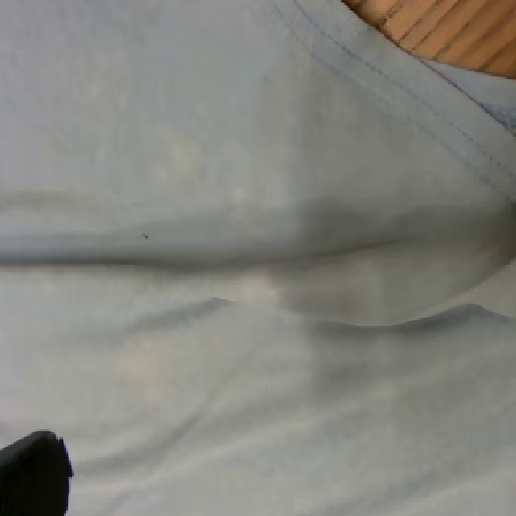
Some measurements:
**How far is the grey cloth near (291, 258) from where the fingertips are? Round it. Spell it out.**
eleven centimetres

